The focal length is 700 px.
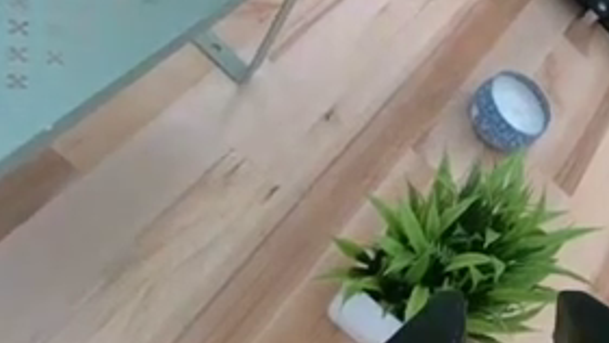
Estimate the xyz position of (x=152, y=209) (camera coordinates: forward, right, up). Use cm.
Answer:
(43.2, -8.5, -2.3)

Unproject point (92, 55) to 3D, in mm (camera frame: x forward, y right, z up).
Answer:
(284, -76, 43)

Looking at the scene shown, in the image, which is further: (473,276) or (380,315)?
(380,315)

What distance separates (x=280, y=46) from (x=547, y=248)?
0.862 ft

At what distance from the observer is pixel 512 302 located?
0.331 metres

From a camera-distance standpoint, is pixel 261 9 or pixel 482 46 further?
pixel 482 46

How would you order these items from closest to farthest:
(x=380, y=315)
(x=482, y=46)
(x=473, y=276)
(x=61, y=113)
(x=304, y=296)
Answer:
(x=61, y=113) → (x=473, y=276) → (x=380, y=315) → (x=304, y=296) → (x=482, y=46)

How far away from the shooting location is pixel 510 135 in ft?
1.734

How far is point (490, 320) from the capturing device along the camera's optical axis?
339 millimetres

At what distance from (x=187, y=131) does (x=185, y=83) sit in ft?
0.115

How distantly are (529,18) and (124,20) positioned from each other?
0.465 m

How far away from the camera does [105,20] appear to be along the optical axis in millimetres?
294

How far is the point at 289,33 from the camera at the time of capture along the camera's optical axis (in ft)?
1.745

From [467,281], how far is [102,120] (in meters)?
0.241

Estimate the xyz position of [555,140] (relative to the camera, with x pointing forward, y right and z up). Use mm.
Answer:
(593, 221, 29)

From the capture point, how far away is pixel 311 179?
0.481m

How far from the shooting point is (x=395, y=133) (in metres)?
0.526

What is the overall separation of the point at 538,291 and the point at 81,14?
0.767 ft

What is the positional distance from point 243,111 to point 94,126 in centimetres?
9.3

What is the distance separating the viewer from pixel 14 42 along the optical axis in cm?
27.6

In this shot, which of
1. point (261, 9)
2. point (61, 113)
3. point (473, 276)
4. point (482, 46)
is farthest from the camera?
point (482, 46)

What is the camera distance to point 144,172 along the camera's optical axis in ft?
1.449

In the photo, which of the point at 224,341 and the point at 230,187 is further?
the point at 230,187
